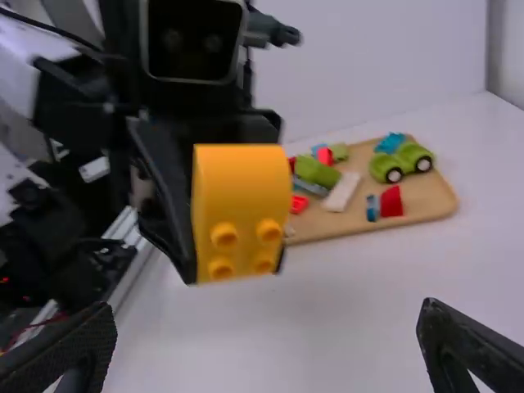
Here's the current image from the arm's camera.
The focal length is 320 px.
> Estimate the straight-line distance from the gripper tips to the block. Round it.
approximately 4 cm
